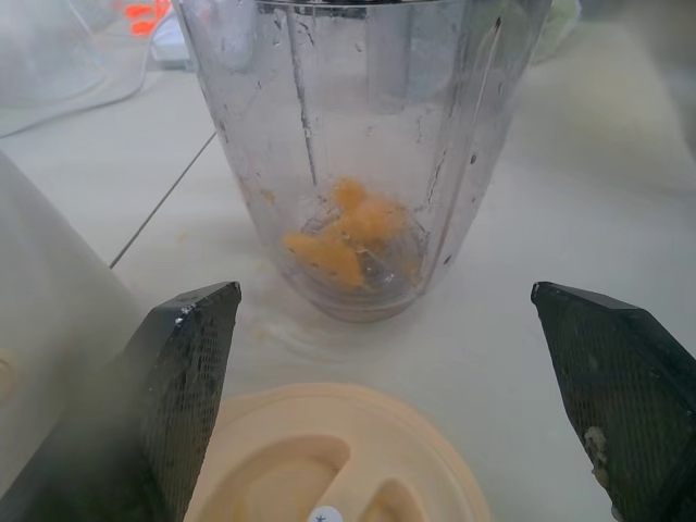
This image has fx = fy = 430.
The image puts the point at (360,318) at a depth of 0.213 metres.
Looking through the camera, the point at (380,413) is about 0.168 metres away.
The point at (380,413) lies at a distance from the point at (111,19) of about 0.589 metres.
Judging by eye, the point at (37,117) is 0.376 metres from the camera.
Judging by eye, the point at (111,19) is 0.524 metres from the camera.
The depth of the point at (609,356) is 0.072 metres.
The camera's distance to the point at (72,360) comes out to 0.149 metres.
